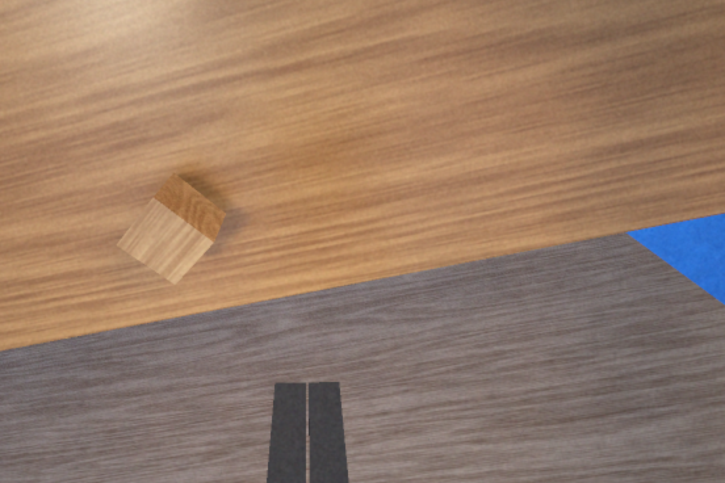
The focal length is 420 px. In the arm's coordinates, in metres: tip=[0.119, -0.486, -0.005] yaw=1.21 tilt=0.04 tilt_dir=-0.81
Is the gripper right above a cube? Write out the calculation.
Cube: pixel (174, 230)
Where the gripper would land: (309, 281)
Error right in the picture ≈ -0.044 m
Error up in the picture ≈ 0.036 m
Picture right, in the arm's axes = (cos(yaw), sin(yaw)) = (cos(1.21), sin(1.21)) = (0.353, 0.936)
Picture up, in the arm's axes = (-sin(yaw), cos(yaw)) = (-0.936, 0.353)
Move = error right × picture right + error up × picture up = -0.044 × (0.353, 0.936) + 0.036 × (-0.936, 0.353) = (-0.049, -0.028) m
New position = tip + move = (0.119, -0.486) + (-0.049, -0.028) = (0.070, -0.514) m
Distance to move = √((-0.049)² + (-0.028)²) = 0.056 m
Lined up (within 0.02 m)? 0.056 ≥ 0.02, so no
